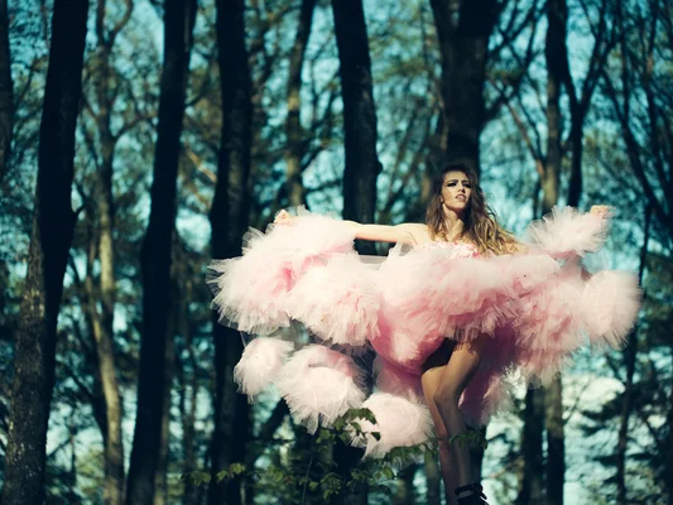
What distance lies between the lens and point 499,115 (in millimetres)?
24055

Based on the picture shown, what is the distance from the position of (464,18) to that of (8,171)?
8367 mm

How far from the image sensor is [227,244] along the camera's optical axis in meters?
13.4

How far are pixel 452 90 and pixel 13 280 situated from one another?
12229mm

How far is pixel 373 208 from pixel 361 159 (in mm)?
503

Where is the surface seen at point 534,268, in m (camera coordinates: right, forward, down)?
(1.15, 6.80, 0.09)

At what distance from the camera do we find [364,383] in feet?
24.2

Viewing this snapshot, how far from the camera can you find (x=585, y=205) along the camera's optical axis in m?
24.6

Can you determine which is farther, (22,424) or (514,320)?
(22,424)

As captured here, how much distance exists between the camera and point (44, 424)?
9.31 metres

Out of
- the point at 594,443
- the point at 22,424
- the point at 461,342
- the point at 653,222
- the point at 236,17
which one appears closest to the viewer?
the point at 461,342

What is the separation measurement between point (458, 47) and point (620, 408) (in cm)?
1622

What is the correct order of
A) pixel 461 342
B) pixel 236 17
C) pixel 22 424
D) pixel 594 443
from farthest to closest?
pixel 594 443
pixel 236 17
pixel 22 424
pixel 461 342

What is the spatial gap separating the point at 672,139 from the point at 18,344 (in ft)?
39.8

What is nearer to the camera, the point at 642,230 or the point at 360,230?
the point at 360,230

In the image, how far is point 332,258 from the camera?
23.0 feet

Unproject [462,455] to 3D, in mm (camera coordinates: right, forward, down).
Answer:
(704, 6564, 1130)

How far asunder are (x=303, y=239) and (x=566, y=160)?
17362 mm

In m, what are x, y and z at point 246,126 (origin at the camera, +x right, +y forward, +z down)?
(-1.05, 13.72, -1.47)

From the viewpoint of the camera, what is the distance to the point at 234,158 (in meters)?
13.6

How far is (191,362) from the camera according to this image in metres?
28.2

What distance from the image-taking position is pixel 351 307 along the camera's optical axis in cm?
677

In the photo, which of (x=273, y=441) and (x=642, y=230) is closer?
(x=273, y=441)
